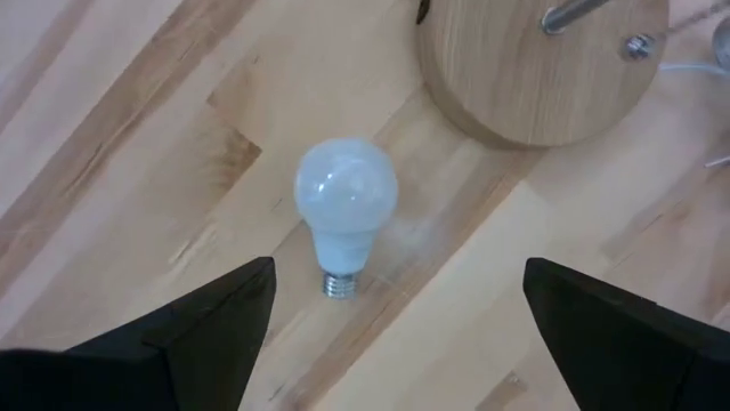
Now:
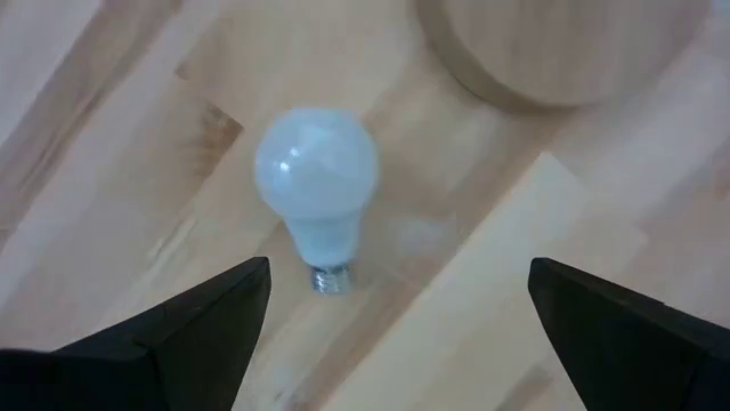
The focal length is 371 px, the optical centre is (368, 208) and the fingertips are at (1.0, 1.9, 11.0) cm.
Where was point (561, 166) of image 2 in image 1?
[536, 194]
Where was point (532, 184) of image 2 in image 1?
[511, 208]
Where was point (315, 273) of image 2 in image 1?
[327, 278]
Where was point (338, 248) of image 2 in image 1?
[354, 259]
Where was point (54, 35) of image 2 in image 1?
[105, 67]
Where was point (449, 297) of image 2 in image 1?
[439, 303]
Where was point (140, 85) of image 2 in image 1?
[175, 109]
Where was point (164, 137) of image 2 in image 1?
[192, 155]
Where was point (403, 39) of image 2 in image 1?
[403, 81]
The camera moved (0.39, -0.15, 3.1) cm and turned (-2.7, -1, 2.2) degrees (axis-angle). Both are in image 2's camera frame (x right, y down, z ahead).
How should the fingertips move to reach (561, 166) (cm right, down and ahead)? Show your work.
Same point in image 1: (536, 194)
Lens distortion: small
With the camera's turn undone = (536, 194) rotated by (2.7, 1, -2.2) degrees = (543, 170)
Disparity in x = 543 - 561 = -18 px
Pixels from centre = 543 - 368 = 175 px
Depth = (focal length · move right - pixels from centre · move ahead) / disparity = (371 · 0.39 - 175 · 3.1) / (-18) = (144.69 - 542.5) / (-18) = -397.81 / (-18) = 22.1 cm
Right of the camera = (x - centre x) · depth / focal length = (561 - 368) · 22.1 / 371 = 11.5 cm
Down from the camera = (y - centre y) · depth / focal length = (166 - 208) · 22.1 / 371 = -2.5 cm
Offset = (right, down, depth) - fingertips = (11.5, -2.5, 22.1) - (1.0, 1.9, 11.0) = (10.5, -4.4, 11.1) cm
If I closed now, would that point be between the fingertips? no
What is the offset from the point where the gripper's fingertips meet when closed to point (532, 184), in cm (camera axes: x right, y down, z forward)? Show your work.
Same point in image 1: (511, 208)
Lens distortion: small
With the camera's turn undone = (511, 208) rotated by (2.7, 1, -2.2) degrees = (518, 185)
Disparity in x = 518 - 532 = -14 px
Pixels from centre = 518 - 368 = 150 px
Depth = (focal length · move right - pixels from centre · move ahead) / disparity = (371 · 0.39 - 150 · 3.1) / (-14) = (144.69 - 465) / (-14) = -320.31 / (-14) = 22.9 cm
Right of the camera = (x - centre x) · depth / focal length = (532 - 368) · 22.9 / 371 = 10.1 cm
Down from the camera = (y - centre y) · depth / focal length = (184 - 208) · 22.9 / 371 = -1.5 cm
Offset = (right, down, depth) - fingertips = (10.1, -1.5, 22.9) - (1.0, 1.9, 11.0) = (9.1, -3.4, 11.9) cm
If I closed now, would that point be between the fingertips? no
